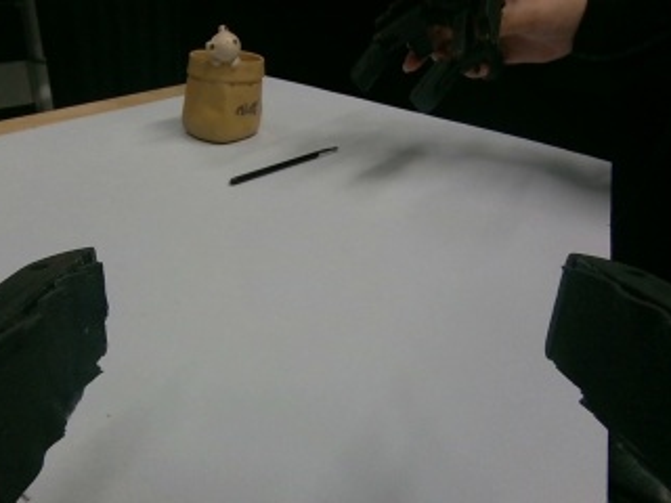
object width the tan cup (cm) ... 7.5
